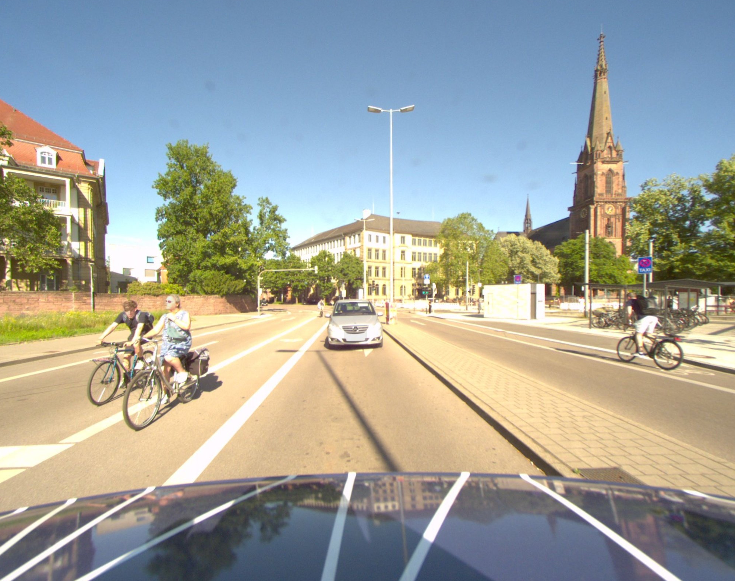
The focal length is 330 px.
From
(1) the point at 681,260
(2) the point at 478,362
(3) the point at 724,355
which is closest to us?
(2) the point at 478,362

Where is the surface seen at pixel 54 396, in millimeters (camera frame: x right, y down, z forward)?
(-6022, 2033, 6080)

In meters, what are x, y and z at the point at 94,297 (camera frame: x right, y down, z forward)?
(-22.97, 0.63, 27.03)

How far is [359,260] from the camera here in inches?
3058

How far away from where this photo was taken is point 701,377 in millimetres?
6872

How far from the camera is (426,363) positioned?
7957mm

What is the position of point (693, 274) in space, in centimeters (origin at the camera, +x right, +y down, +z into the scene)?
(4611, -212, 4999)

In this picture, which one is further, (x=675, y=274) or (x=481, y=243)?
(x=481, y=243)

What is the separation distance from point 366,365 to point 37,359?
998 cm

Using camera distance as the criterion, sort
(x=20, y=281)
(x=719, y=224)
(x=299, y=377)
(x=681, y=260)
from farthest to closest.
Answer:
(x=681, y=260) → (x=719, y=224) → (x=20, y=281) → (x=299, y=377)

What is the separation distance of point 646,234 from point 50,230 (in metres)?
71.6

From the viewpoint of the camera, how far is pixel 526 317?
85.6ft

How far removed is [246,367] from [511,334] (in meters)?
13.0

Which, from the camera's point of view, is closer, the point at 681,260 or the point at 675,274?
the point at 681,260

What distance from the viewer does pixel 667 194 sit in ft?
180

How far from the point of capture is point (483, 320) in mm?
26053

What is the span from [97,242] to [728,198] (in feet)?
275

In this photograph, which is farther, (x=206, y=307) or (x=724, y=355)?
(x=206, y=307)

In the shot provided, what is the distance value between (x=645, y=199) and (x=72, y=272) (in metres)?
75.7

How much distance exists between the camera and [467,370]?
7.25m

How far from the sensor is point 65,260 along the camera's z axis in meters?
35.1

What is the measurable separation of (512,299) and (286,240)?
31148 mm

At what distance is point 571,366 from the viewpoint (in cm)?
848
